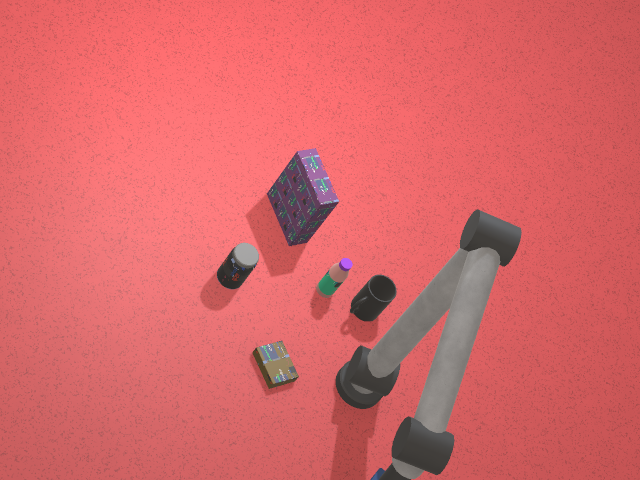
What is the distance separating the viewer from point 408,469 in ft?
12.259

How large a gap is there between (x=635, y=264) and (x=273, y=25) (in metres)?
1.172

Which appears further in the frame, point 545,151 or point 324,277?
point 545,151

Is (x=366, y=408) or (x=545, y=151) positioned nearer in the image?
(x=366, y=408)

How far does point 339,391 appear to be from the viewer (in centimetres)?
432.7

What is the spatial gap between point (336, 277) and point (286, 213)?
0.220 metres

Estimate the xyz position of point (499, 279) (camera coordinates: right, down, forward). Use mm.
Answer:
(466, 103, 4703)

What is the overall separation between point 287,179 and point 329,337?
0.401 meters

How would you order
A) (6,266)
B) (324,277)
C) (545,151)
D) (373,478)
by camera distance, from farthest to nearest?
(545,151) → (324,277) → (6,266) → (373,478)

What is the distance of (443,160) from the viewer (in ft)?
15.842

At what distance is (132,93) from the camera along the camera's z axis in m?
4.536

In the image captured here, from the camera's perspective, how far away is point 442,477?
4335 mm

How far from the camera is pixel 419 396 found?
442.4 cm

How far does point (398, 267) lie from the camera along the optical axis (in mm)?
4594

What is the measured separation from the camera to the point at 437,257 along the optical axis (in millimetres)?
4659

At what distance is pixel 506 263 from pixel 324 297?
745 millimetres

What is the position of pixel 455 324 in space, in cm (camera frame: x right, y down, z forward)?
(28.2, 17.6, 376.4)
